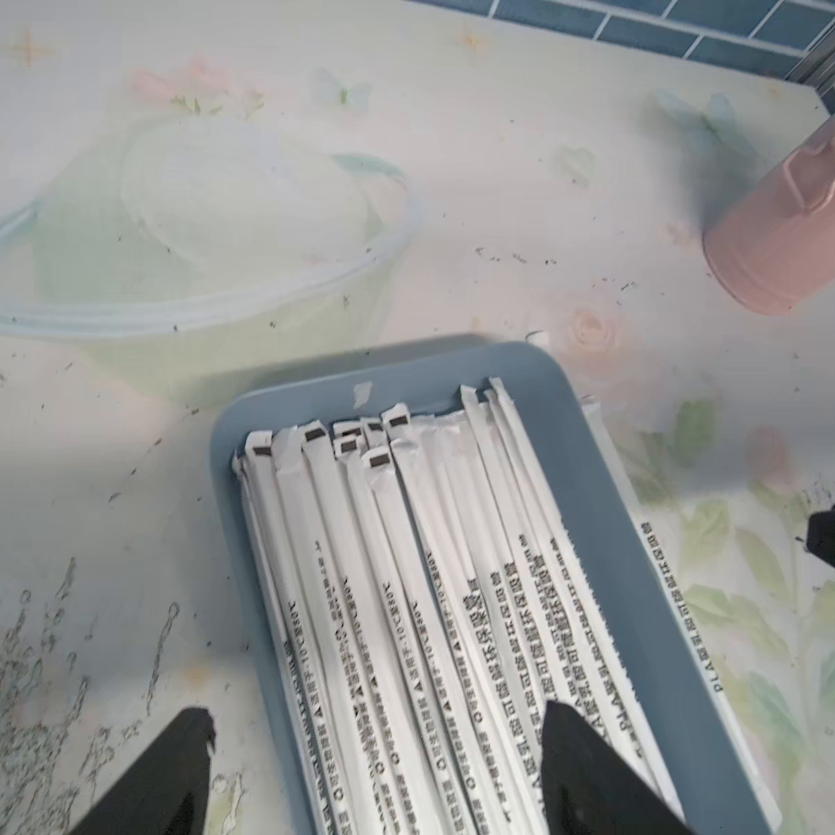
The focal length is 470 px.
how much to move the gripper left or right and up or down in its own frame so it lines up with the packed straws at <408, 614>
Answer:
Move the gripper 1.6 centimeters to the right and 7.4 centimeters down.
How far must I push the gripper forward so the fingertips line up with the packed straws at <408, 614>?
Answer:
Looks like 9.8 centimeters.
